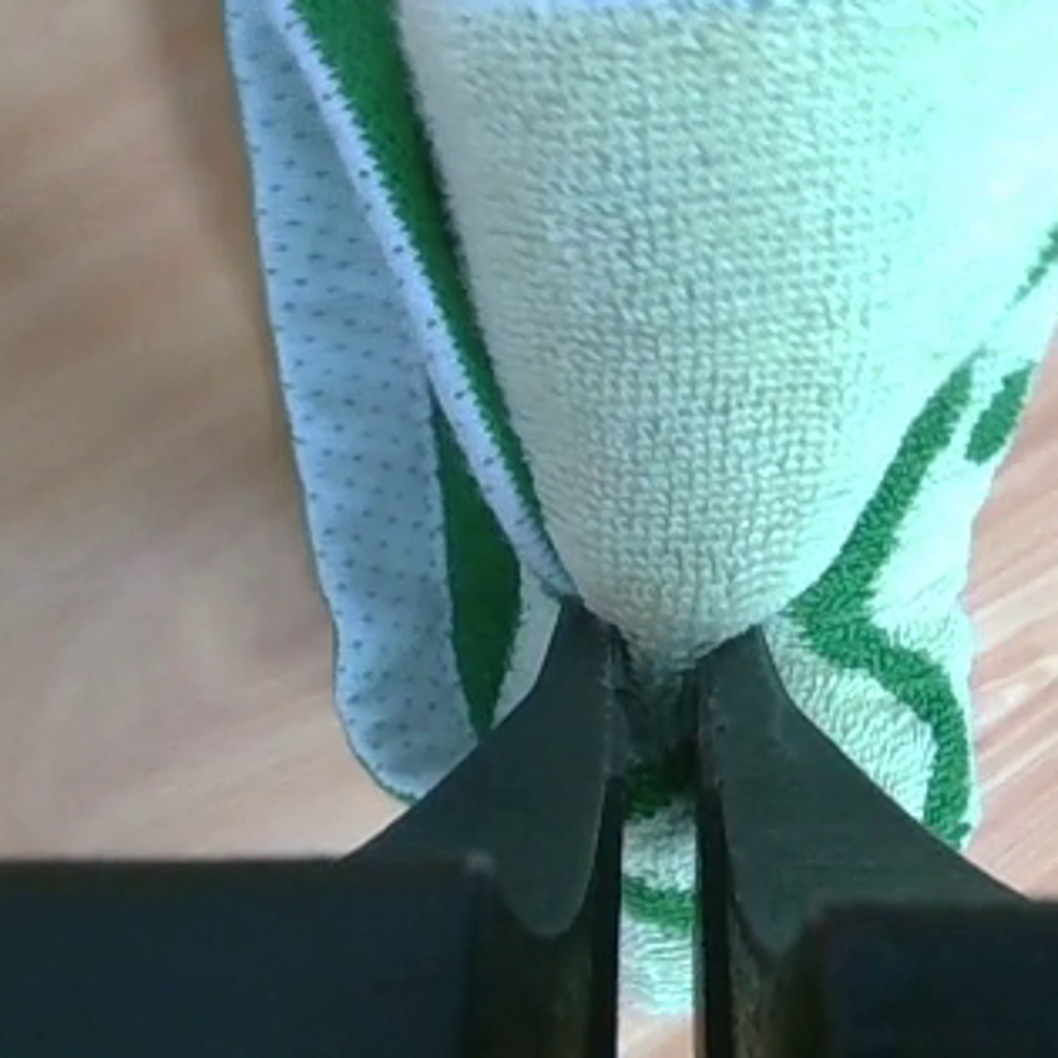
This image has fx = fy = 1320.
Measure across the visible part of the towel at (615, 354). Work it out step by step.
Physical size ~ 7.9 cm
Opposite edges: (267, 287), (1012, 432)
Size in the image = sqrt((1012 - 267)**2 + (432 - 287)**2) = 759 px
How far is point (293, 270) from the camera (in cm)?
13.5
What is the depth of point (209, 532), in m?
0.155
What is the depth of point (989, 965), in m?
0.032
